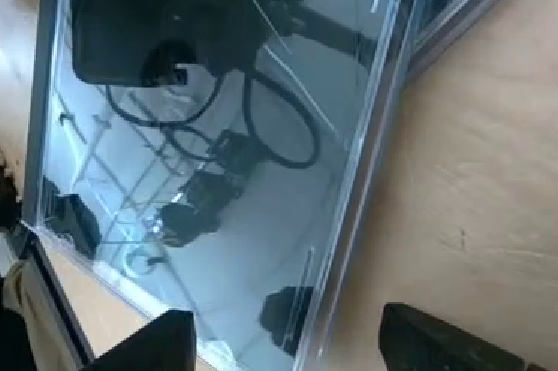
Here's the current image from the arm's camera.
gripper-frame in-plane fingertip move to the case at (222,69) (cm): 1.7 to the left; 5.2 up
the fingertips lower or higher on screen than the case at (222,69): lower
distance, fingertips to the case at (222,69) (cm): 7.0
